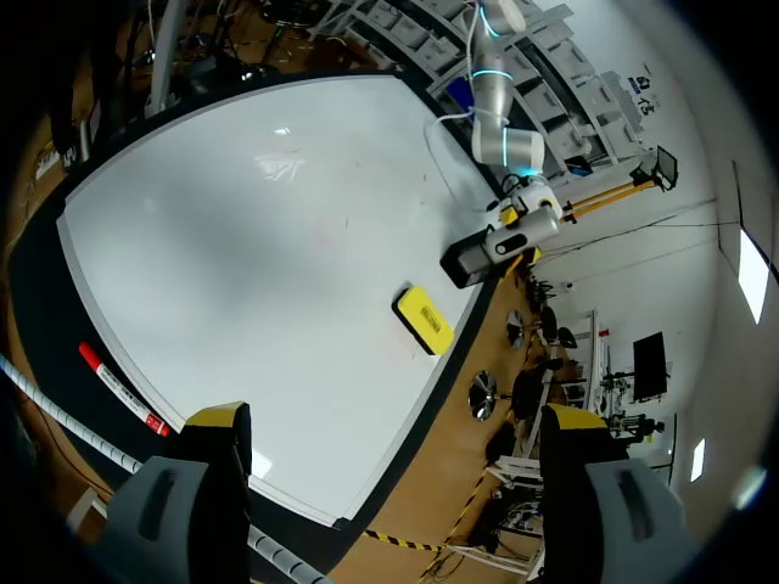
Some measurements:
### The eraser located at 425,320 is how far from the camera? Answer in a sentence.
From the lens, the eraser located at 425,320 is about 14.8 in away.

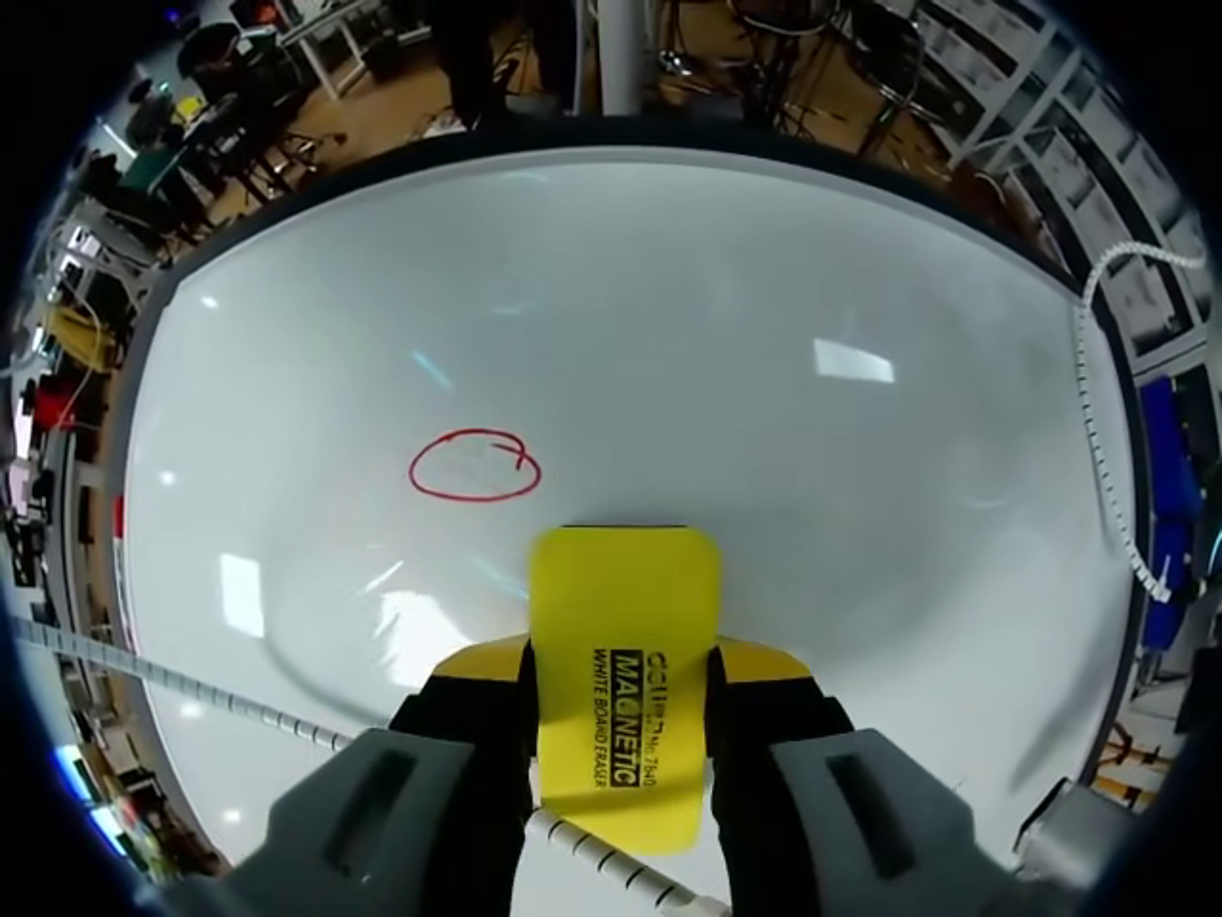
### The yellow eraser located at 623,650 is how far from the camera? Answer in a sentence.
From the lens, the yellow eraser located at 623,650 is about 3.5 in away.

